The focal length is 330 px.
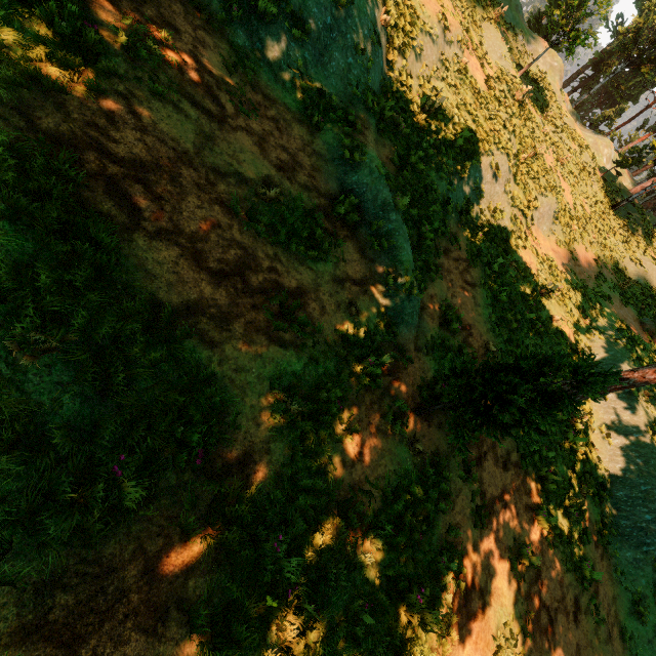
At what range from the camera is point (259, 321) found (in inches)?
204

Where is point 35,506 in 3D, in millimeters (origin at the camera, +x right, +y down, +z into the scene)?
(-2483, 1518, 2783)

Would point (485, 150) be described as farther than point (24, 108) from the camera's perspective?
Yes

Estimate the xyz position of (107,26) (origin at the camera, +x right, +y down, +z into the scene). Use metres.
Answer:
(-3.22, -4.40, 4.78)

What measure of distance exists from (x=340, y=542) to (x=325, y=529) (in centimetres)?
33

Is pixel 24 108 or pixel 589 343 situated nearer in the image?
pixel 24 108

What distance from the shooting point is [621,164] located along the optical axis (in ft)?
85.5

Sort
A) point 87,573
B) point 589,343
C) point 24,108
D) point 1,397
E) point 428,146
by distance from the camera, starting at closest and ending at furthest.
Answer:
1. point 1,397
2. point 87,573
3. point 24,108
4. point 428,146
5. point 589,343

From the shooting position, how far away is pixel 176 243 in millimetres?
4582

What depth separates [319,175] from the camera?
7.64 meters

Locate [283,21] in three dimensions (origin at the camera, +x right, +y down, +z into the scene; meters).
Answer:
(-1.00, -6.88, 7.36)

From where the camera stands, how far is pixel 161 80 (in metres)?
5.20

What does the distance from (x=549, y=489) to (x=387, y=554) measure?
273 inches

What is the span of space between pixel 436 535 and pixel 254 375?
5.03 metres

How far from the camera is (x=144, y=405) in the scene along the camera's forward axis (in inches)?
143

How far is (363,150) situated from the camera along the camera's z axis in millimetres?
8180

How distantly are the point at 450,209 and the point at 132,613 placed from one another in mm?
12623

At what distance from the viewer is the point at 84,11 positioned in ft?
15.1

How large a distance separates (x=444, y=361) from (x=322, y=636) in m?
6.43

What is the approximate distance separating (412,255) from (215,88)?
5.90 metres

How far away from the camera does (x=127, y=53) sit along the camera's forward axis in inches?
193

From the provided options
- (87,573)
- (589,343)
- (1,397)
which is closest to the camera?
(1,397)

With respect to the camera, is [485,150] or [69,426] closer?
[69,426]
